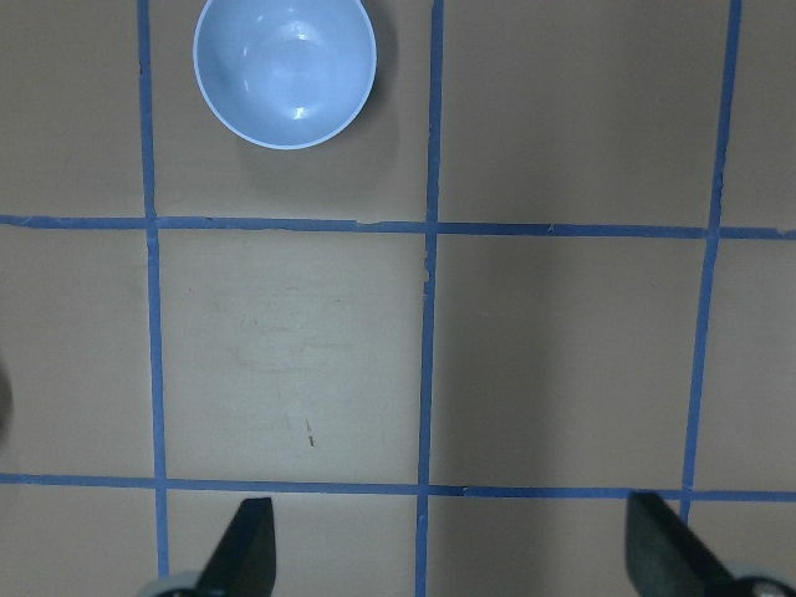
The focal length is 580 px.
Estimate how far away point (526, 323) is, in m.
0.509
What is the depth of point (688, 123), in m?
0.483
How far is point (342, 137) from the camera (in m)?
0.488
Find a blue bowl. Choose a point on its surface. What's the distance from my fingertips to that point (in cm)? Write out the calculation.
Where the fingertips would meet: at (446, 507), depth ≈ 16.0 cm
Blue bowl: at (284, 69), depth ≈ 47.2 cm
Forward = object depth - fingertip depth = 47.2 - 16.0 = 31.2 cm
Right of the fingertips ≈ -10.8 cm
Down from the fingertips ≈ -24.7 cm
Total distance = √(forward² + right² + down²) = √(31.2² + (-10.8)² + (-24.7)²) = 41.2 cm
